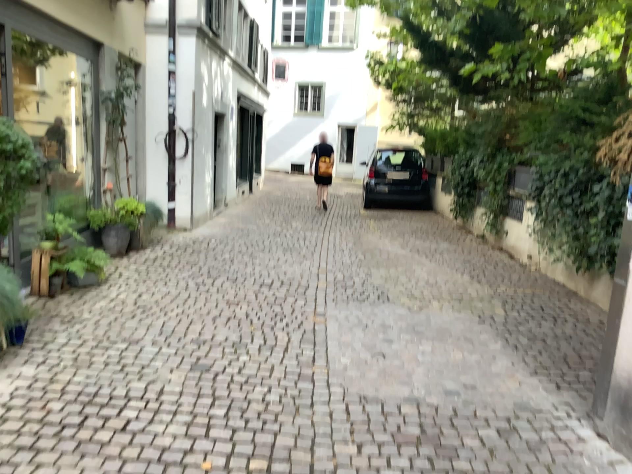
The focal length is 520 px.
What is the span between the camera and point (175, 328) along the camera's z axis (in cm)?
392

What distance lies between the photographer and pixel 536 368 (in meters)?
3.58

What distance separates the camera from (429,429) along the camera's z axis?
2.73 m

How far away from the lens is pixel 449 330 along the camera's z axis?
4266mm

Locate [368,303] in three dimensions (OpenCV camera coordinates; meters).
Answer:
(0.53, 0.62, 4.90)

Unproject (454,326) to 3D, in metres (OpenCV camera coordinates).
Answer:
(1.20, 0.74, 4.39)

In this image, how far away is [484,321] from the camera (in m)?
4.57

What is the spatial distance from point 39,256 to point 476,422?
3.58 metres

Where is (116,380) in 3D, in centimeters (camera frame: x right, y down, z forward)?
(-112, 82, 302)

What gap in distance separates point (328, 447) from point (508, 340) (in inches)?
85.0

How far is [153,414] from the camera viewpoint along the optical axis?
2.68 m

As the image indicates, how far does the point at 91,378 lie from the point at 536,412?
8.33 ft

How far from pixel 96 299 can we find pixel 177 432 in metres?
2.27

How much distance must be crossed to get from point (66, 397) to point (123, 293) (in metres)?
1.93

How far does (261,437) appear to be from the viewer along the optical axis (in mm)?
2572

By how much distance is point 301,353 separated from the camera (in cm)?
365

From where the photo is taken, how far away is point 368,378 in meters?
3.32
